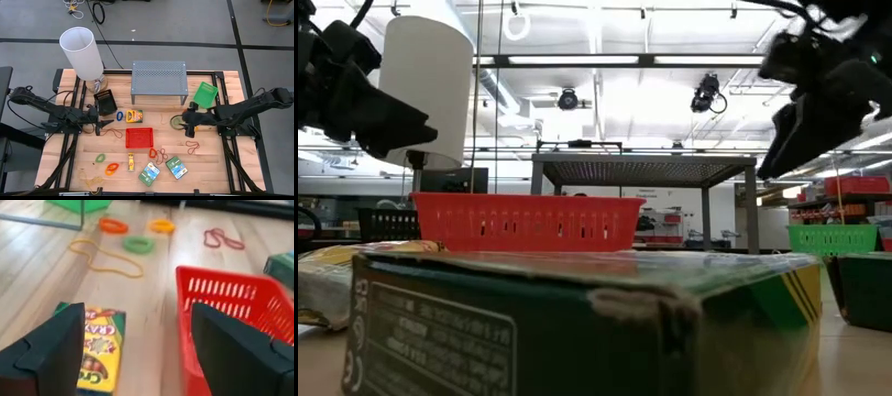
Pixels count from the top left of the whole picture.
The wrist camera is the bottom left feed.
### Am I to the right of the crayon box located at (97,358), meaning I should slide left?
yes

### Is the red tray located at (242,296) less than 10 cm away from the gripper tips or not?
no

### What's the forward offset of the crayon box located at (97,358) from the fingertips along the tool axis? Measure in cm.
10.6 cm

